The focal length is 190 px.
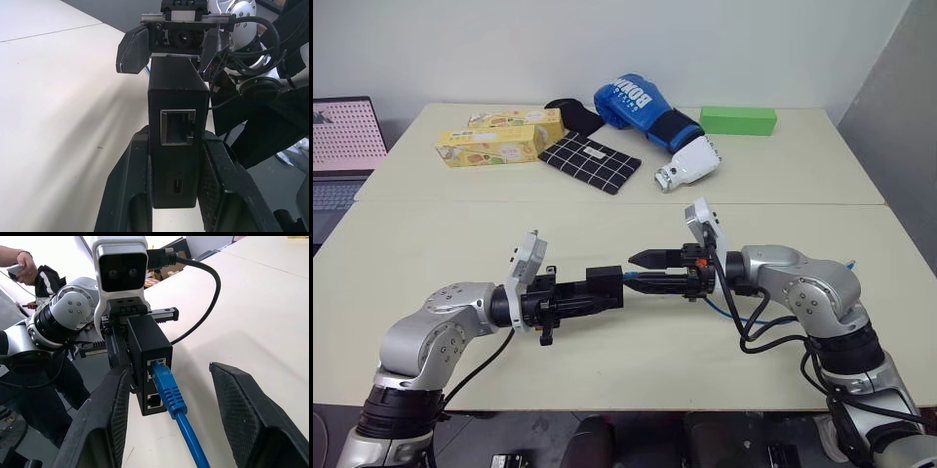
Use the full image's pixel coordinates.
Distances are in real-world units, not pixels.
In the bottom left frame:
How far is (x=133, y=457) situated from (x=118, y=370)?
0.491 feet

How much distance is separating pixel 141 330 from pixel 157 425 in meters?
0.14

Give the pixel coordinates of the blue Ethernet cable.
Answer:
[171,395]

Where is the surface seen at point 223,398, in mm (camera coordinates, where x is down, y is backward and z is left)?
(22, -89, -34)

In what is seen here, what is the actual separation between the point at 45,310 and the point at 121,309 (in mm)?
162

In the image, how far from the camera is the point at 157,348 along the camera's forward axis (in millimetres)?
111

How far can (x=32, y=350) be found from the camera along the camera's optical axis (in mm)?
277

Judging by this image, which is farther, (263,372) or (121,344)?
(263,372)

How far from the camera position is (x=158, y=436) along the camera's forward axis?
8.49 inches

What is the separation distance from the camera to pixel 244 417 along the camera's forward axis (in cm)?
6.7

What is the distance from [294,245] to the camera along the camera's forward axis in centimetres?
41.7

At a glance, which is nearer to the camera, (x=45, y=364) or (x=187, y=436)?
(x=187, y=436)

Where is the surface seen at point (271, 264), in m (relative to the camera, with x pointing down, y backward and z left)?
(-0.186, -0.399, -0.254)

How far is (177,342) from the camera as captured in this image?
323mm

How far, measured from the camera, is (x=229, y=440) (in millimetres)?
81

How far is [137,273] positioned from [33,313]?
0.21 metres

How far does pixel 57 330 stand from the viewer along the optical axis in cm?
27.1

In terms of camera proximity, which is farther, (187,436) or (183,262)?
(183,262)
